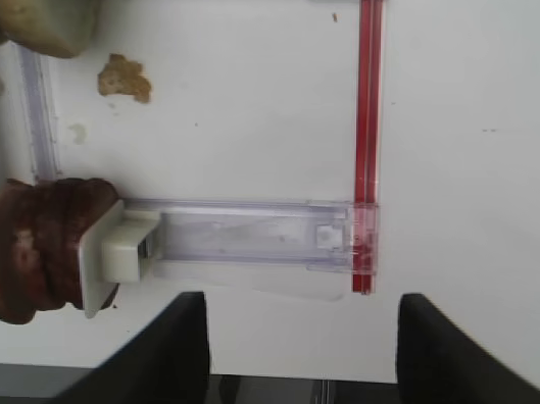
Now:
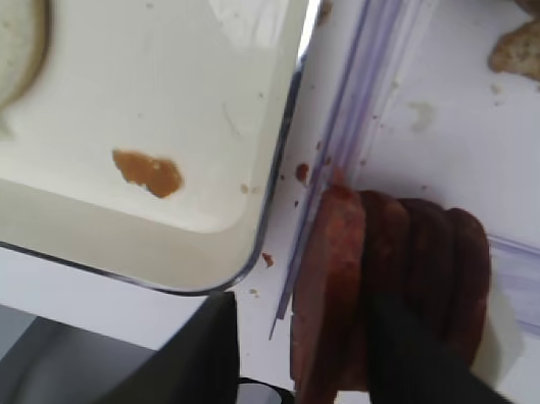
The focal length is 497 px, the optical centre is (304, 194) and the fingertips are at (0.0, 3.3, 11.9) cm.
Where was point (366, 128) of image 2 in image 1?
[51, 150]
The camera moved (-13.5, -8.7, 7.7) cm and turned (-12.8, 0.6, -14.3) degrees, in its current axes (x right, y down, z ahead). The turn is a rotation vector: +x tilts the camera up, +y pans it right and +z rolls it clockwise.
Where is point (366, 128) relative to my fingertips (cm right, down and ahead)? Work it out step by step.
In image 1: (51, 150)
Lens distortion: small
Without the rotation = (51, 150) rotated by (12.8, -0.6, 14.3) degrees = (63, -33)
Shift in x = 63 - 366 = -303 px
Pixels from centre = 63 - 304 = -241 px
Depth = (focal length · move right - pixels from centre · move ahead) / shift = (497 · (-13.5) - (-241) · 7.7) / (-303) = (-6709.5 - (-1855.7)) / (-303) = -4853.8 / (-303) = 16.0 cm
Right of the camera = (x - centre x) · depth / focal length = (366 - 304) · 16.0 / 497 = 2.0 cm
Down from the camera = (y - centre y) · depth / focal length = (128 - 194) · 16.0 / 497 = -2.1 cm
Offset = (right, down, depth) - fingertips = (2.0, -2.1, 16.0) - (0.0, 3.3, 11.9) = (2.0, -5.4, 4.1) cm
Between the fingers? no
